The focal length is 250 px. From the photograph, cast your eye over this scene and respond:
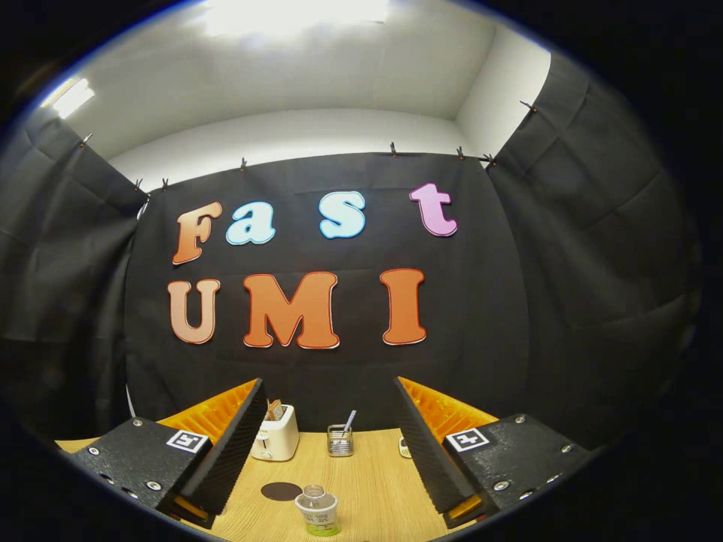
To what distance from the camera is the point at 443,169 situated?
1070 mm

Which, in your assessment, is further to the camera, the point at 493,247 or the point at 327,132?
the point at 327,132

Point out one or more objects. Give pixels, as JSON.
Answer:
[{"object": "wooden table", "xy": [370, 482]}]

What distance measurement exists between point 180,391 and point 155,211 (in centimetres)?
116.0

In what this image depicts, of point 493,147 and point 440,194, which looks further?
point 493,147

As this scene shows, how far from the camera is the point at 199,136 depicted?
1.568m

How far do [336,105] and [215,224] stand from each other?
67.40 inches

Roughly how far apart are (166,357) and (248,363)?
44.0 cm

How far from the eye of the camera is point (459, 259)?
35.01 inches

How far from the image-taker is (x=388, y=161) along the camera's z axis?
1081 millimetres

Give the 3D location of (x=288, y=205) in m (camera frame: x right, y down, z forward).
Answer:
(-0.299, -0.318, 0.976)

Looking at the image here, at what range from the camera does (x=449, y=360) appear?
2.494 feet

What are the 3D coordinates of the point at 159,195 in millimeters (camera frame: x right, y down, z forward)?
(-1254, -581, 1106)

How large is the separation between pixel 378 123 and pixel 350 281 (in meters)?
1.634

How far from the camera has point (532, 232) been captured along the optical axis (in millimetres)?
853

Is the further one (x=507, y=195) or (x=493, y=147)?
(x=493, y=147)

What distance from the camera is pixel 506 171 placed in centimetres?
102.8

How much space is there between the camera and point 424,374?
74.3 centimetres
